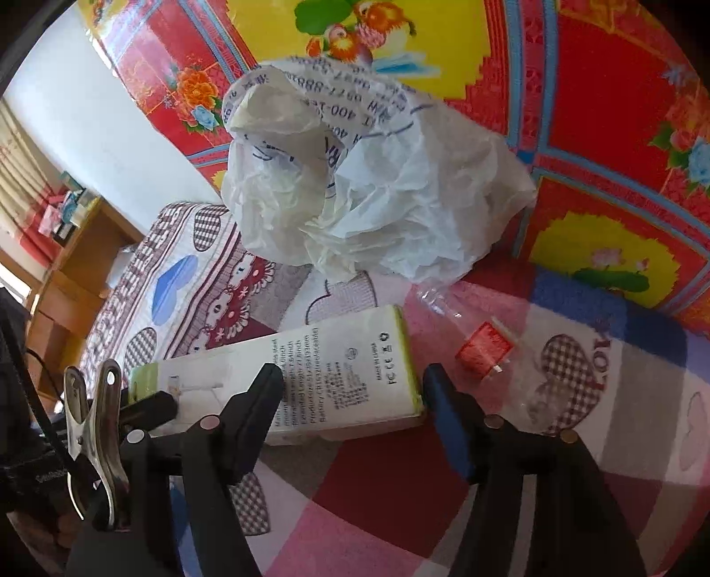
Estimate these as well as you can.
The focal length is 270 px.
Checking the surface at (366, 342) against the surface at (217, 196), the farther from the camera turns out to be the surface at (217, 196).
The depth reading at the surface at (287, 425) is 113 mm.
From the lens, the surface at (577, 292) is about 132 mm away.
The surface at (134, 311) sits 263 mm from the camera.
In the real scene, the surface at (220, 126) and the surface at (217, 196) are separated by 144 mm, point to point.
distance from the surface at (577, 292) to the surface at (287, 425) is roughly 185 mm
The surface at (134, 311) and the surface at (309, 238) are 279 mm apart.
